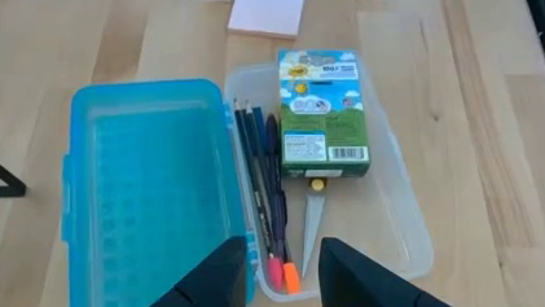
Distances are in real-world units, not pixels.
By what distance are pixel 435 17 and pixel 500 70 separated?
91 mm

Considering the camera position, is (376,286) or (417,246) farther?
(417,246)

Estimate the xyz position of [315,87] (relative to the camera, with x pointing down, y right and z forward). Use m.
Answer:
(-0.058, 0.037, 0.380)

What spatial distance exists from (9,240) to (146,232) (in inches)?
4.98

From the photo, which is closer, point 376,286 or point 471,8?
point 376,286

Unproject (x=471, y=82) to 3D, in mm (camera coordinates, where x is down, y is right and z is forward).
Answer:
(-70, 199, 439)

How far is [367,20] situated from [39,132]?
36.6 cm

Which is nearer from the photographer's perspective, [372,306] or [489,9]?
[372,306]

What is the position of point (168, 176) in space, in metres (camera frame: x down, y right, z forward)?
(0.021, -0.093, 0.372)

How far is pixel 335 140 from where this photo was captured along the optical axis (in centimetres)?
35.5

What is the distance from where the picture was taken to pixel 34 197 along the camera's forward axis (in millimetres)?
369

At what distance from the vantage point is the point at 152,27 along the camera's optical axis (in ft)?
1.55

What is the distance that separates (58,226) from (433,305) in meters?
0.36

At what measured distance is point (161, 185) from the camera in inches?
14.41

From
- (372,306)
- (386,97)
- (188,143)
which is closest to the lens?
(372,306)

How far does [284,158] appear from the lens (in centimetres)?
34.7

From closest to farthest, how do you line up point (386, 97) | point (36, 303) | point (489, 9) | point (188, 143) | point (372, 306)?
point (372, 306) < point (36, 303) < point (188, 143) < point (386, 97) < point (489, 9)

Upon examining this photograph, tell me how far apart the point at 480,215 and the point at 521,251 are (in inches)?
1.63

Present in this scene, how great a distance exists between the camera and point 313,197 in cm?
36.9

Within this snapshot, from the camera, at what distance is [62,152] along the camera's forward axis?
39.4 cm

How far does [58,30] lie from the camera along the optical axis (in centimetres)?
47.2

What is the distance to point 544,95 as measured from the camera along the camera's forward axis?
433mm

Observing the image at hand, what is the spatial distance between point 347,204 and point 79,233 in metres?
0.23
